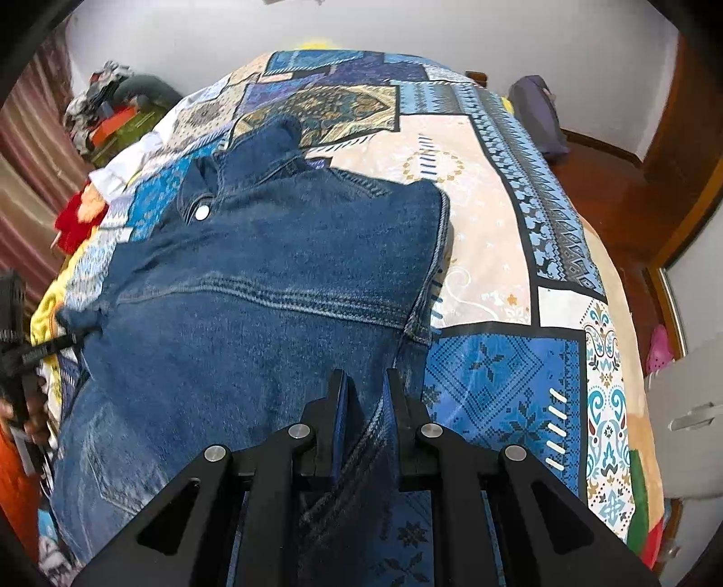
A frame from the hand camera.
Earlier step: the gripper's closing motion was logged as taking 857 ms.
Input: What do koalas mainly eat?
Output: Eucalyptus leaves
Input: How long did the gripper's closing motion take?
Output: The gripper's closing motion took 857 ms.
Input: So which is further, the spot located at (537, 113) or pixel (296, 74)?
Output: spot located at (537, 113)
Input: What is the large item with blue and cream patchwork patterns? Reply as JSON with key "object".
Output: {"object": "bedspread"}
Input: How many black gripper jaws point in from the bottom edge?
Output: There are two black gripper jaws.
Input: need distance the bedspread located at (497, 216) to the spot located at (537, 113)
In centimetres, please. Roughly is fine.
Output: 135
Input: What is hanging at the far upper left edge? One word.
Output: Curtain
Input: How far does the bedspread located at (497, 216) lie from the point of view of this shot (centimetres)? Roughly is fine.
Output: 18
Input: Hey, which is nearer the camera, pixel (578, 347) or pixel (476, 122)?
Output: pixel (578, 347)
